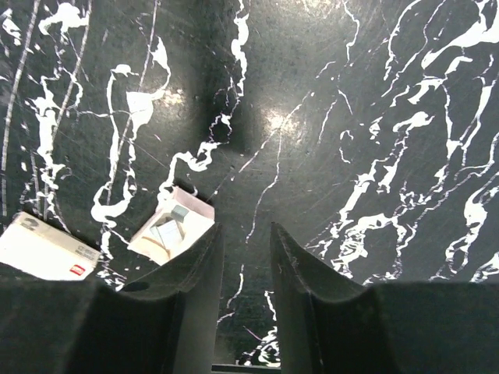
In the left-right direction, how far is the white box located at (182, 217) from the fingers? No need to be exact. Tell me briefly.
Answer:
0.04 metres left or so.
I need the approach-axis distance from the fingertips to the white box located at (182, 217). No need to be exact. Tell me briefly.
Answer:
I'd say 0.03 metres.
